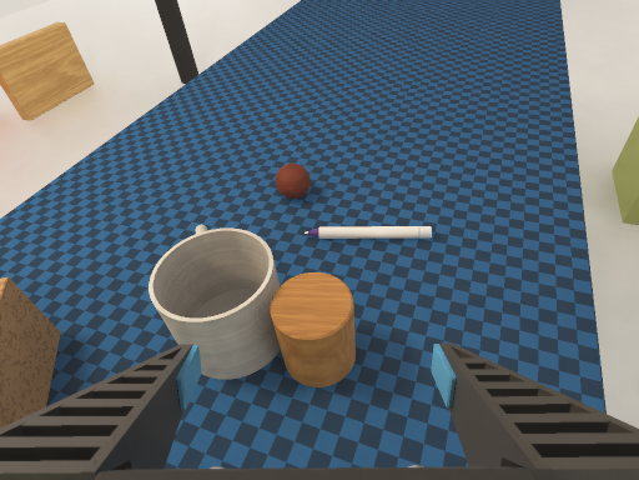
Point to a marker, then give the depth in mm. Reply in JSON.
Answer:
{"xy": [371, 231], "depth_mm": 397}

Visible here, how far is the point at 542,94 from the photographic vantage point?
23.26 inches

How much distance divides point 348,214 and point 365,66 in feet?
1.33

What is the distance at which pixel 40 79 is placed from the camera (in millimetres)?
2189

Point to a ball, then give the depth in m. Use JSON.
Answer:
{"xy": [292, 180], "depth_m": 0.435}

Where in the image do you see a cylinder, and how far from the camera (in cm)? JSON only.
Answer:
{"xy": [315, 328], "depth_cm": 25.6}

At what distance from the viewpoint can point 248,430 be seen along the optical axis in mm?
279

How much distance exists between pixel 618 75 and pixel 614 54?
0.28m

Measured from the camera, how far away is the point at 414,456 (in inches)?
10.15

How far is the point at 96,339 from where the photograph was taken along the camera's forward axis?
1.134ft

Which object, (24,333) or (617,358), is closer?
(24,333)

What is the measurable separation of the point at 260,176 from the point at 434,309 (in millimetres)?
273

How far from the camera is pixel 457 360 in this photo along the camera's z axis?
0.12 metres

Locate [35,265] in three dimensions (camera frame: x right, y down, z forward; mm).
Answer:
(-296, 27, 420)

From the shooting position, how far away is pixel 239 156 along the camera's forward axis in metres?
0.54

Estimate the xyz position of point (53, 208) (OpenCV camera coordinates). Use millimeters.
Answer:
(-325, -39, 492)

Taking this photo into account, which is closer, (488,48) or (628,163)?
(488,48)

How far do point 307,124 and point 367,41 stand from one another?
344mm

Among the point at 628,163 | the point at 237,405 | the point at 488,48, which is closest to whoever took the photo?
the point at 237,405

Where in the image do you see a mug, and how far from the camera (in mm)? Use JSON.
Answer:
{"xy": [217, 288], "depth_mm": 358}

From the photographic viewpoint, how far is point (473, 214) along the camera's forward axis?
41.7cm
